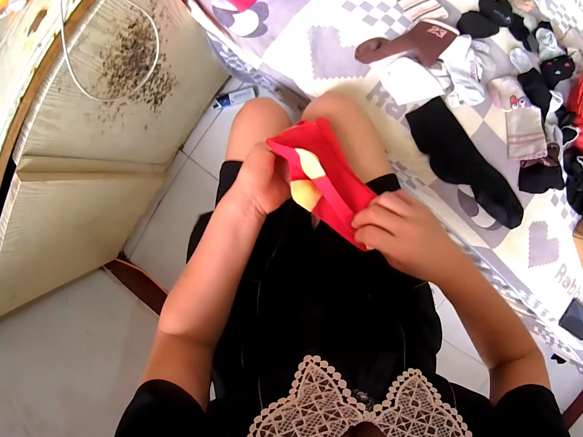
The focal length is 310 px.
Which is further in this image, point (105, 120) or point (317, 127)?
point (105, 120)

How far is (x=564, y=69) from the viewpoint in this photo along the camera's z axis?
39.2 centimetres

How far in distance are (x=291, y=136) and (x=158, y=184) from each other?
0.662 metres

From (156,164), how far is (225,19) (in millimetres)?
472

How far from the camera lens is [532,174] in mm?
445

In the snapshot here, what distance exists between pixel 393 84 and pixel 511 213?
324 millimetres

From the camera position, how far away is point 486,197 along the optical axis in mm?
464

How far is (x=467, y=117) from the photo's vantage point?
0.450 meters

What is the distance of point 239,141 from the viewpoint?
1.539 feet

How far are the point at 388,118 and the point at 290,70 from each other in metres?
0.186

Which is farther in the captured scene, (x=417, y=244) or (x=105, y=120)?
(x=105, y=120)

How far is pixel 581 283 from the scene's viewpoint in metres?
0.475

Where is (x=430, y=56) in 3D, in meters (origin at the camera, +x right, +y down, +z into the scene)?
(0.224, -0.268, 0.413)

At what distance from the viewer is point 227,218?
0.353 meters

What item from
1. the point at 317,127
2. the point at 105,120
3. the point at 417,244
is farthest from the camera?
the point at 105,120

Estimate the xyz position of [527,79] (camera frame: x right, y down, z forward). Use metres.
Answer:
(0.434, -0.259, 0.397)

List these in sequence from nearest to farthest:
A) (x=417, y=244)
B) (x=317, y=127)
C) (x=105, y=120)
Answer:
(x=417, y=244) → (x=317, y=127) → (x=105, y=120)

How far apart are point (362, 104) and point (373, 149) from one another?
0.367 feet

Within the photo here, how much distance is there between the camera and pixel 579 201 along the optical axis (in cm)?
44.8

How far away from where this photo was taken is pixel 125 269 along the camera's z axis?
95.1 cm

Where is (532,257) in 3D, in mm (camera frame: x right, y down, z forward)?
(494, 89, 481)

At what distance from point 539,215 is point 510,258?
110 mm
